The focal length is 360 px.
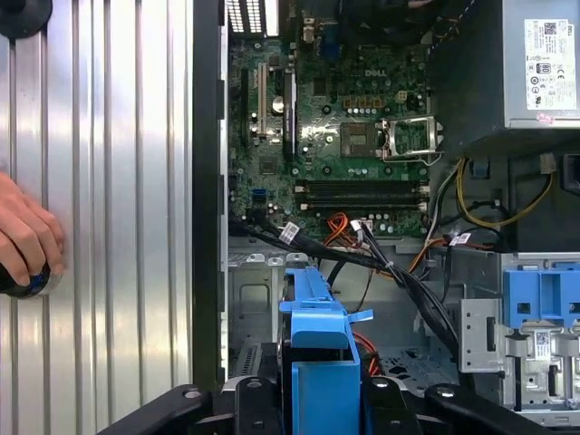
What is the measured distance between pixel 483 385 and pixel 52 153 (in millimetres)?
542

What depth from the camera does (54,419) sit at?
443mm

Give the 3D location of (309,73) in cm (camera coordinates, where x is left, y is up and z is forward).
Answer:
(-2.7, 18.1, 44.1)

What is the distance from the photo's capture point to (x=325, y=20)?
40.2 cm

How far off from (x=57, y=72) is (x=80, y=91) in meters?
0.037

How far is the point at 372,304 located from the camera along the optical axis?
1.490ft

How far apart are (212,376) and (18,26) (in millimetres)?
491

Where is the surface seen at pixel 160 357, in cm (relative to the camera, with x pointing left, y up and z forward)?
(16.0, -17.1, 45.0)

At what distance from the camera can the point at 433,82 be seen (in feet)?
1.444

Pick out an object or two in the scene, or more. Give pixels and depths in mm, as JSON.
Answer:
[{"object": "motherboard", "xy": [344, 136], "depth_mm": 439}, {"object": "blue caddy", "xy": [317, 335], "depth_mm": 116}, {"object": "slatted table", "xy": [109, 181], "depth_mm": 451}]

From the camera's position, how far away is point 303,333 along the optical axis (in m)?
0.116

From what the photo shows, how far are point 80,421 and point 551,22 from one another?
0.658m

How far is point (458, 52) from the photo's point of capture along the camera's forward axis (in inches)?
14.96

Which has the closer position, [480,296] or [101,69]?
[480,296]

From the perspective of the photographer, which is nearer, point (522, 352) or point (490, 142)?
point (522, 352)

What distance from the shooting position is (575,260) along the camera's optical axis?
0.293 m

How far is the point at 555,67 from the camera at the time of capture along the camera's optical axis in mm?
305

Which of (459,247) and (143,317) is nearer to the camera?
(459,247)
